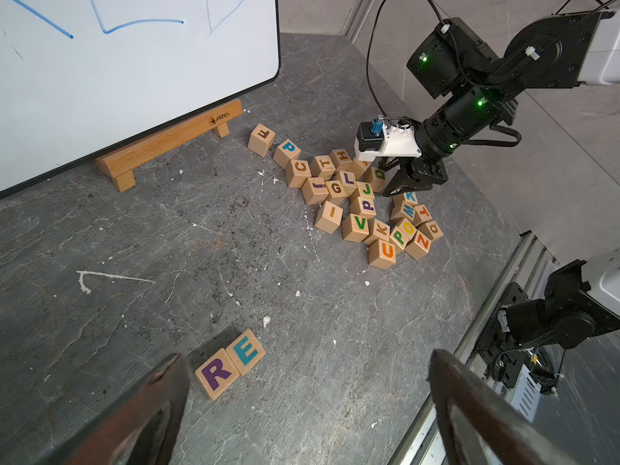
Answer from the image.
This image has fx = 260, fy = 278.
Q1. I'd like to know the distance between point (64, 230) and point (408, 394).
1. 23.1 cm
2. 43.4 cm
3. 12.2 cm
4. 81.9 cm
A1. 2

Q2. Quick one: point (417, 331) or point (558, 45), which is farther out from the camera?
1. point (558, 45)
2. point (417, 331)
A2. 2

Q3. In three-dimensional space, how far apart are point (417, 331) and point (615, 308)?
1. 23.4 cm
2. 51.1 cm
A3. 1

Q4. how far away is point (64, 230) from the camera in this shot
1. 9.4 cm
2. 5.6 cm
3. 15.9 cm
4. 26.8 cm
A4. 4

Q5. Along the viewing direction, how far away is point (356, 434)?
1. 62.4 cm
2. 6.8 cm
3. 14.2 cm
4. 29.8 cm
A5. 4

